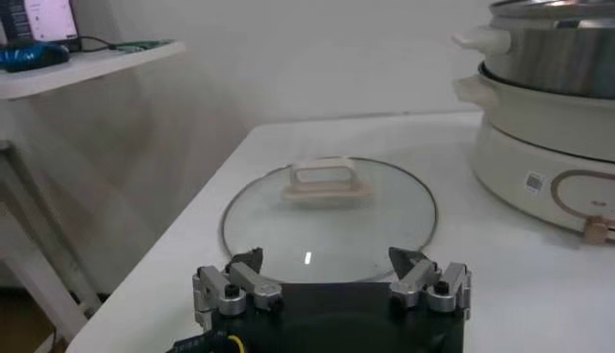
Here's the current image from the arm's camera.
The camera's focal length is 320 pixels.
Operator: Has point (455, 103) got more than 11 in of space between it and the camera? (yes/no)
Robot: yes
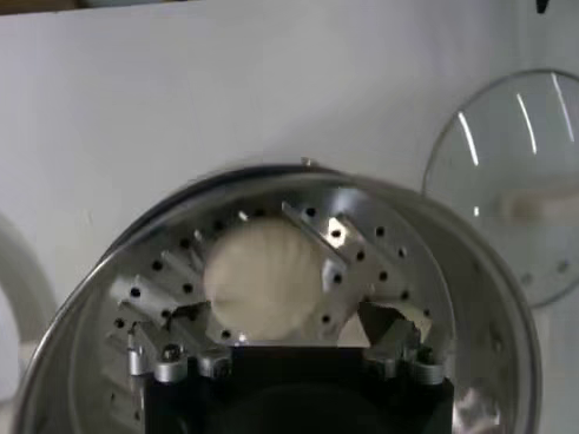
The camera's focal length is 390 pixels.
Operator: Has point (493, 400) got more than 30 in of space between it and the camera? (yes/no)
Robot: no
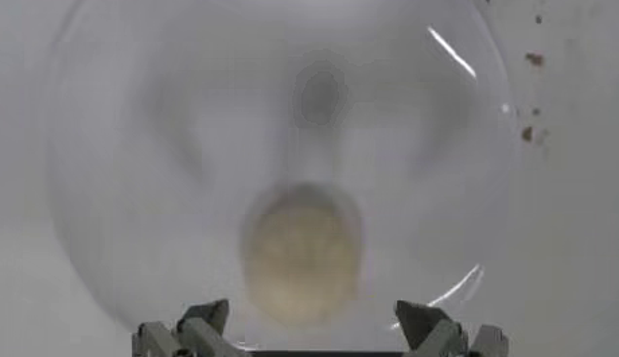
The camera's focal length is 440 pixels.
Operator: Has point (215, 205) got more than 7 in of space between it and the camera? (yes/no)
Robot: yes
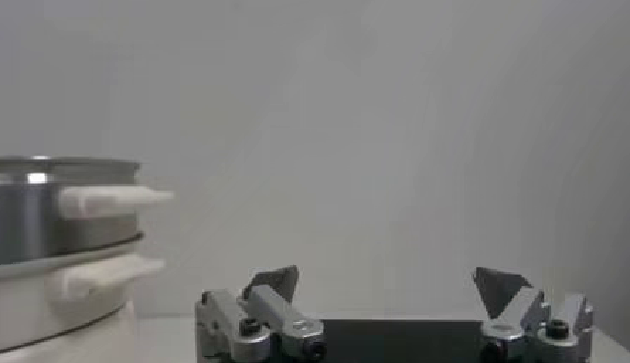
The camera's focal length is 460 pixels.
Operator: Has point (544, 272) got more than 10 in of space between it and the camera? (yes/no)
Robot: yes
